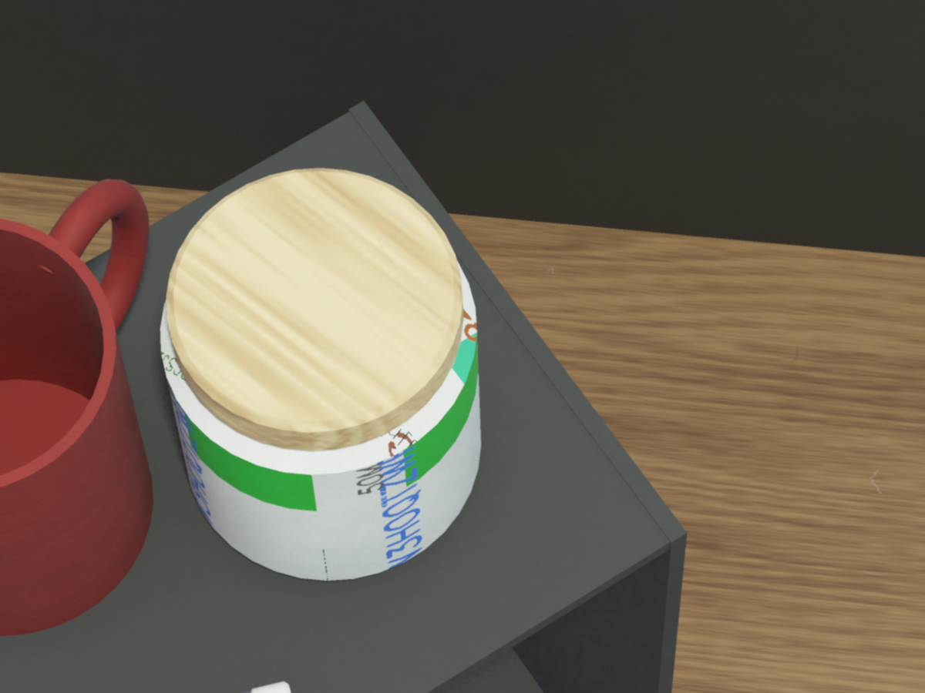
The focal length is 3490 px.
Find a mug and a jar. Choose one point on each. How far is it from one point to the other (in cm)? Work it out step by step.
Mug: pixel (45, 388), depth: about 95.5 cm
Jar: pixel (324, 373), depth: about 85.5 cm
Difference in the image plane: about 8.1 cm
Depth difference = 95.5 - 85.5 = 10.0 cm
Distance = sqrt(difference in the image plane^2 + depth difference^2) = sqrt(8.1^2 + 10.0^2) = 12.9 cm
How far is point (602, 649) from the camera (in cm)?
107.2
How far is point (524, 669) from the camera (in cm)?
118.5
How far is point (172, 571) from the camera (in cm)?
93.5
